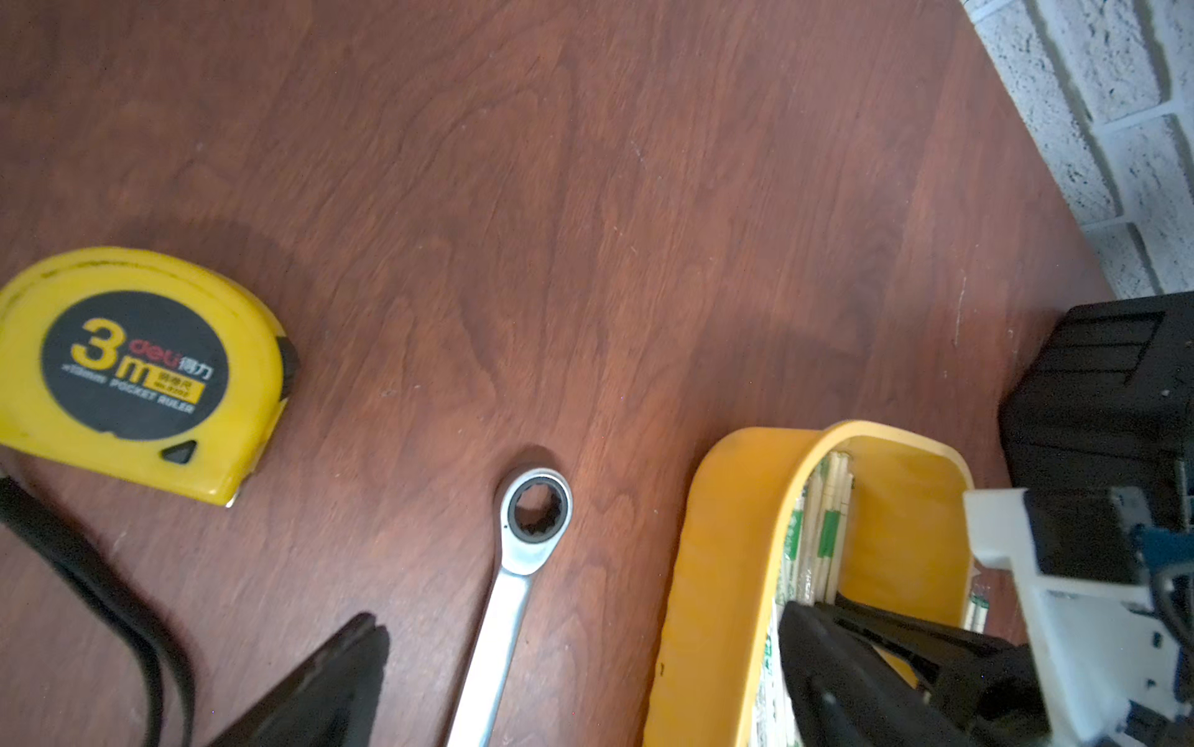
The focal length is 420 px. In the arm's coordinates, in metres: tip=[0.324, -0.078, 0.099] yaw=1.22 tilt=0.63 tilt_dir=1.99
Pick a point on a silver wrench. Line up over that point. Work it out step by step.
Silver wrench: at (517, 562)
Where the gripper would land: (501, 510)
Error right in the image ≈ 0.006 m
Error up in the image ≈ -0.021 m
Image right, in the arm's axes = (cos(yaw), sin(yaw)) = (cos(1.22), sin(1.22)) = (0.344, 0.939)
Image up, in the arm's axes = (-sin(yaw), cos(yaw)) = (-0.939, 0.344)
Move = error right · image right + error up · image up = 0.006 · (0.344, 0.939) + (-0.021) · (-0.939, 0.344) = (0.022, -0.002) m
New position = tip + move = (0.324, -0.078) + (0.022, -0.002) = (0.346, -0.080) m
Length of the move = √(0.022² + (-0.002)²) = 0.022 m
Lined up to begin with (within 0.02 m)? 0.022 ≥ 0.02, so no
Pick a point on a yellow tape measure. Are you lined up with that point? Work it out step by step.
Yellow tape measure: at (129, 369)
Where the gripper would land: (501, 510)
Error right in the image ≈ -0.096 m
Error up in the image ≈ 0.053 m
Image right, in the arm's axes = (cos(yaw), sin(yaw)) = (cos(1.22), sin(1.22)) = (0.344, 0.939)
Image up, in the arm's axes = (-sin(yaw), cos(yaw)) = (-0.939, 0.344)
Move = error right · image right + error up · image up = -0.096 · (0.344, 0.939) + 0.053 · (-0.939, 0.344) = (-0.083, -0.072) m
New position = tip + move = (0.324, -0.078) + (-0.083, -0.072) = (0.241, -0.150) m
Length of the move = √((-0.083)² + (-0.072)²) = 0.110 m
Lined up (within 0.02 m)? 0.110 ≥ 0.02, so no
